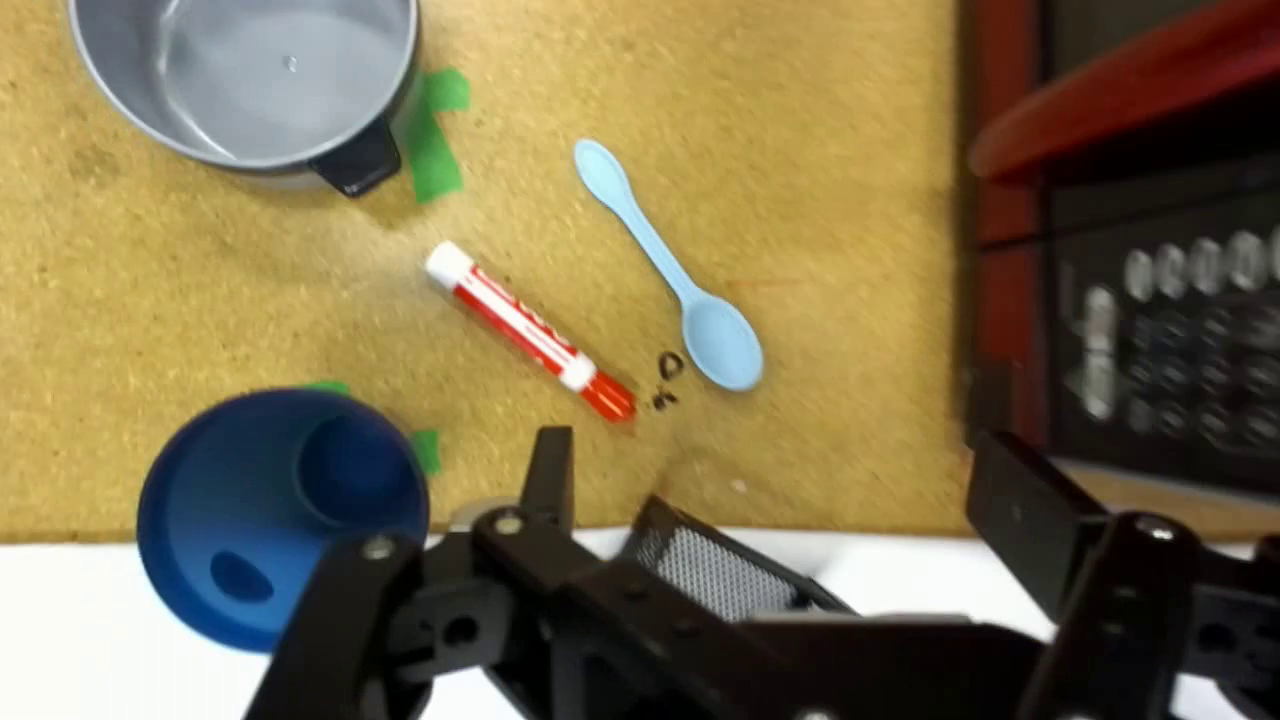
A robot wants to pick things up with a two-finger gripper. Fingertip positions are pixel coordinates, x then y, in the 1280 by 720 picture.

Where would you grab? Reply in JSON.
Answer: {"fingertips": [[196, 390], [269, 650]]}

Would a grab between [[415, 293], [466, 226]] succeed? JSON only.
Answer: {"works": false, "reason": "off_balance"}

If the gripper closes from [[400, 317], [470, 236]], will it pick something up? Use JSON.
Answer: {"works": false, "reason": "off_balance"}

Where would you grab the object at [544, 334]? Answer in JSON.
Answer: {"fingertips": [[502, 364], [555, 300]]}

